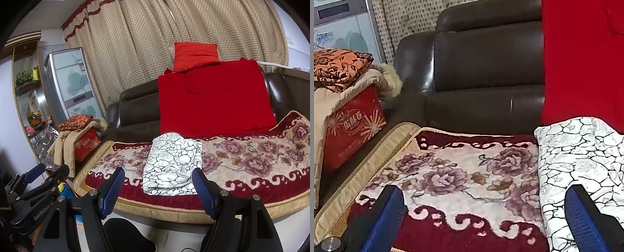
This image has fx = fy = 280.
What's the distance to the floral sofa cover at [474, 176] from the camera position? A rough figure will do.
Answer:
The distance between the lens and the floral sofa cover at [474, 176] is 72 centimeters.
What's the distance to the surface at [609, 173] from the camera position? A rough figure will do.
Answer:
The distance between the lens and the surface at [609, 173] is 47 centimeters.
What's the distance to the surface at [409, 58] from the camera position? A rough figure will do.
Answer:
The distance between the lens and the surface at [409, 58] is 128 centimeters.
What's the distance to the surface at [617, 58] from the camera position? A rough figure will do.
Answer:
The distance between the lens and the surface at [617, 58] is 78 centimeters.
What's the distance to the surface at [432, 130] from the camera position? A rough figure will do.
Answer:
The distance between the lens and the surface at [432, 130] is 102 centimeters.
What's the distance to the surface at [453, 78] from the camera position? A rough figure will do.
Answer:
The distance between the lens and the surface at [453, 78] is 110 centimeters.
